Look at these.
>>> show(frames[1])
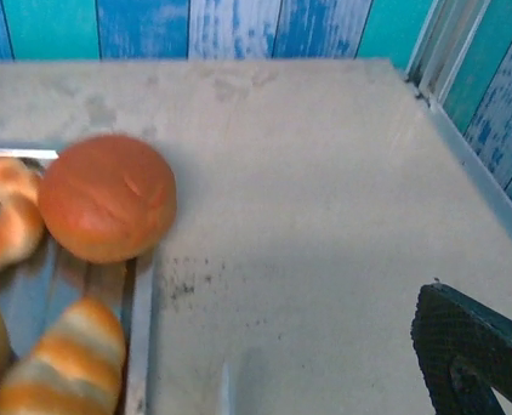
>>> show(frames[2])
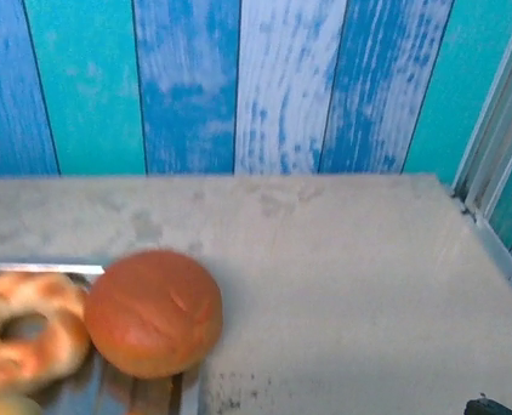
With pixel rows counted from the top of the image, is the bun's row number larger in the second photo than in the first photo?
Yes.

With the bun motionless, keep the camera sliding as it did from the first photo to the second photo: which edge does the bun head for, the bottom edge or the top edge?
The bottom edge.

